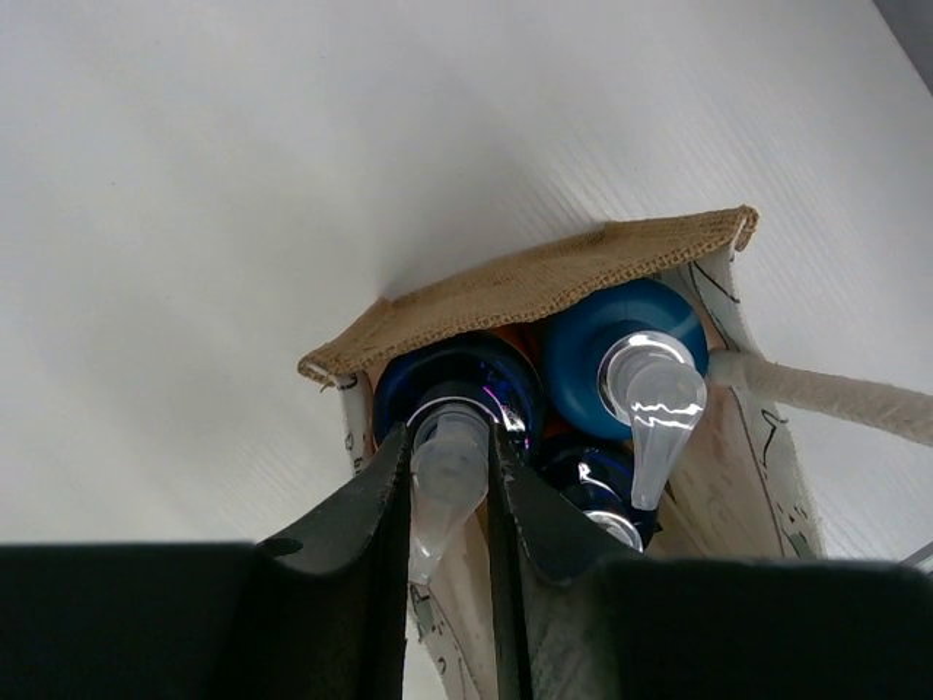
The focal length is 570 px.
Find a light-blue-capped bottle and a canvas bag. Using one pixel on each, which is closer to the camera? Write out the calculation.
Light-blue-capped bottle: at (627, 356), depth ≈ 15.4 cm
Canvas bag: at (736, 499), depth ≈ 22.0 cm
Comparison: 15.4 < 22.0
Answer: light-blue-capped bottle
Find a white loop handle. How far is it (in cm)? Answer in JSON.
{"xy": [901, 411], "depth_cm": 11.9}
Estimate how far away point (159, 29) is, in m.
0.291
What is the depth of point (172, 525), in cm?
34.8
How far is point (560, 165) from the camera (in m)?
0.301
